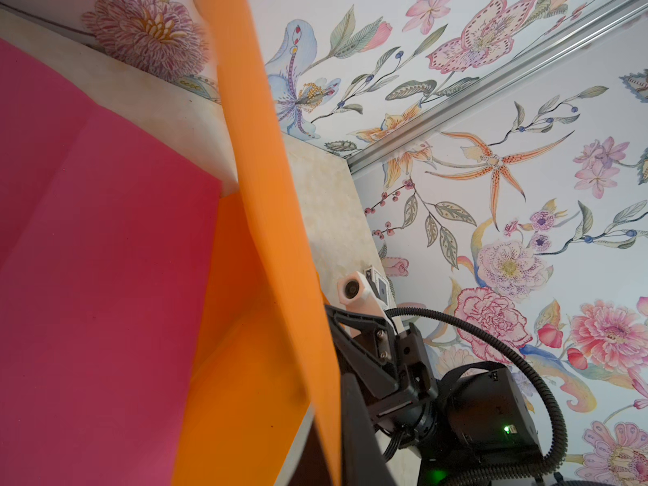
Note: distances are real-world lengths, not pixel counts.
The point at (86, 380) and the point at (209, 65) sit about 272 mm from each other.
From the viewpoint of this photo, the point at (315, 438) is 69 mm away.
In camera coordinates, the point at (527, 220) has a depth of 508 mm.
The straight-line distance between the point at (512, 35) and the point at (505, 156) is 197 mm.
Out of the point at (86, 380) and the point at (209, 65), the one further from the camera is the point at (209, 65).
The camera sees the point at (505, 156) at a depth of 518 mm.
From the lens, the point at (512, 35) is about 404 mm away.
